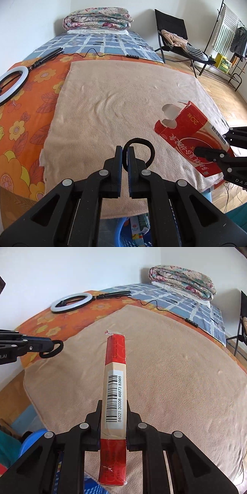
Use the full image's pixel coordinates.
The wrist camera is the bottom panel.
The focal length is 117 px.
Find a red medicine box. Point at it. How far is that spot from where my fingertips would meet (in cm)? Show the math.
Where the fingertips would meet: pixel (114, 405), depth ≈ 12.9 cm
Red medicine box: pixel (115, 379), depth ≈ 8.6 cm
Forward = object depth - fingertip depth = 8.6 - 12.9 = -4.3 cm
Right of the fingertips ≈ 0.0 cm
Down from the fingertips ≈ -3.1 cm
Distance = √(forward² + right² + down²) = √((-4.3)² + 0.0² + (-3.1)²) = 5.3 cm
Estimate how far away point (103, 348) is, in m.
0.297
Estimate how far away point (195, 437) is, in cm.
16.0
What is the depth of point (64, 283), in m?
0.552
